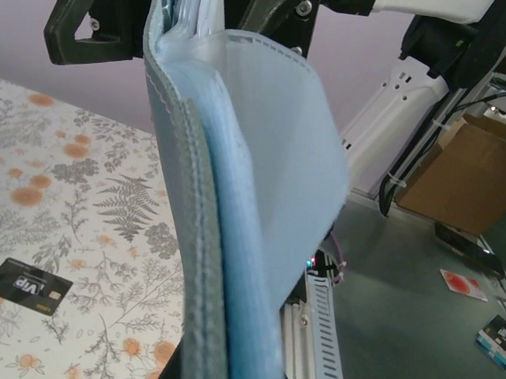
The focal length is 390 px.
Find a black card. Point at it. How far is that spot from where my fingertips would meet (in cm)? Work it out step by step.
Where the fingertips would meet: at (224, 350), depth ≈ 9.5 cm
Black card: at (26, 285), depth ≈ 44.5 cm
Ahead = object depth - fingertip depth = 44.5 - 9.5 = 35.0 cm
Right of the fingertips ≈ -22.4 cm
Down from the fingertips ≈ 5.2 cm
Total distance = √(ahead² + right² + down²) = √(35.0² + (-22.4)² + 5.2²) = 41.9 cm
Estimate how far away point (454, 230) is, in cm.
90.4
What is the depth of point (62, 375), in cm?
38.5
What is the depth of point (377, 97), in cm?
47.5
